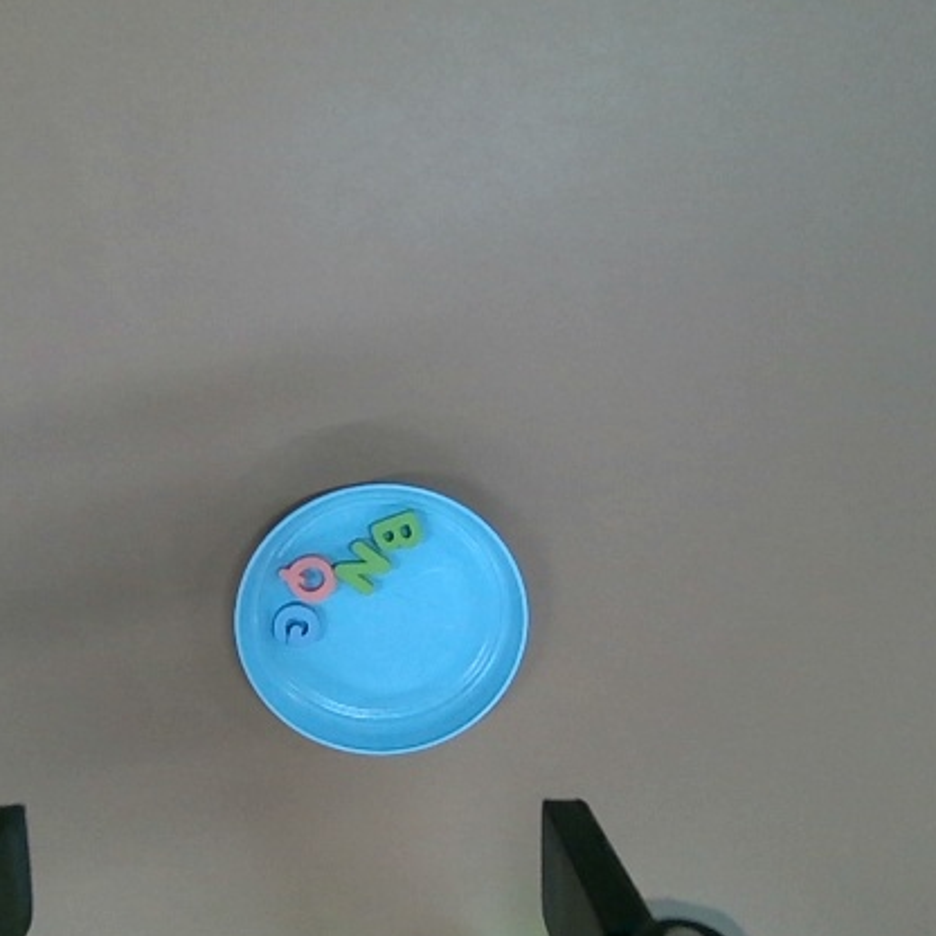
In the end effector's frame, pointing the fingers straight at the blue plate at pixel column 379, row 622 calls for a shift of 4.0 centimetres to the right and 7.7 centimetres down.
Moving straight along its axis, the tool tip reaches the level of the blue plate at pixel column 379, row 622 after 44.0 centimetres.
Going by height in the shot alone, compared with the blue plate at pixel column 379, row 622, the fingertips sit lower.
